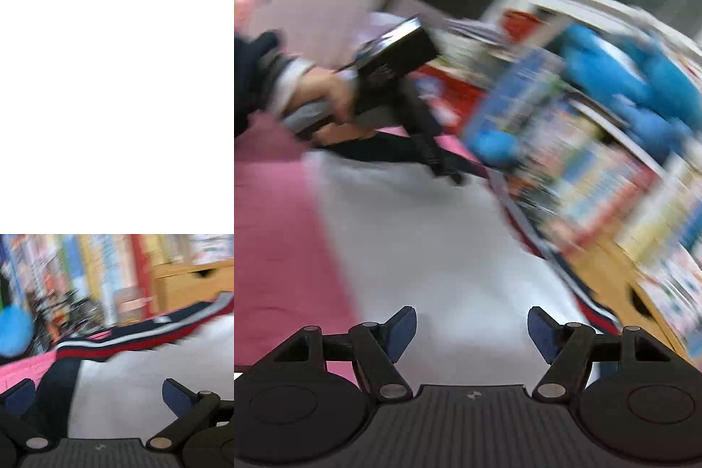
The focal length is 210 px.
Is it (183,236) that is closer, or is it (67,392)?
(67,392)

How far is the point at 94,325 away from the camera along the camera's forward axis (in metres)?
0.384

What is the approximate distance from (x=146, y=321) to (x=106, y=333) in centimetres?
6.3

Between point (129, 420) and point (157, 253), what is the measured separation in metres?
0.365

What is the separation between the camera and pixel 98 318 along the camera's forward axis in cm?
38.6

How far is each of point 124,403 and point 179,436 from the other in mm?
110

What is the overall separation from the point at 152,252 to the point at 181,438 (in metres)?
0.414

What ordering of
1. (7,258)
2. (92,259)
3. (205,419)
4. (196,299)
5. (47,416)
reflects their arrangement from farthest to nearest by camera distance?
(196,299) > (92,259) > (7,258) > (47,416) > (205,419)

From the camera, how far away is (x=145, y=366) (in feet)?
0.692

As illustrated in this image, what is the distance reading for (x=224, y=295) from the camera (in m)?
0.322

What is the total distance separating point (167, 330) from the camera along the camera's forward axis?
266 mm

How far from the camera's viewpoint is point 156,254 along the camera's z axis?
0.408m

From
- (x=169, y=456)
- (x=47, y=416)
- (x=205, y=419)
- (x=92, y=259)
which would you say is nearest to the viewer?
(x=169, y=456)

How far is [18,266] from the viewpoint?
0.954 ft

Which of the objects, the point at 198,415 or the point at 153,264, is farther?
the point at 153,264

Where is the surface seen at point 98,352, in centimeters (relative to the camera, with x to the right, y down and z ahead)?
(-2.1, 0.1, 24.0)

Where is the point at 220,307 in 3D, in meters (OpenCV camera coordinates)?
(0.158, -0.061, 0.290)

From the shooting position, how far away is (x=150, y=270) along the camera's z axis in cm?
35.5

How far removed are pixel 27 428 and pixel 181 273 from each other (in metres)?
0.383

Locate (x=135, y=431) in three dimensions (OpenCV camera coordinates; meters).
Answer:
(0.014, 0.061, 0.151)

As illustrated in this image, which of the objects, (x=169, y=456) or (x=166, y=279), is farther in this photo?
(x=166, y=279)

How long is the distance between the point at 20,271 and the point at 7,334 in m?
0.106

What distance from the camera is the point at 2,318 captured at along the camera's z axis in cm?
26.8
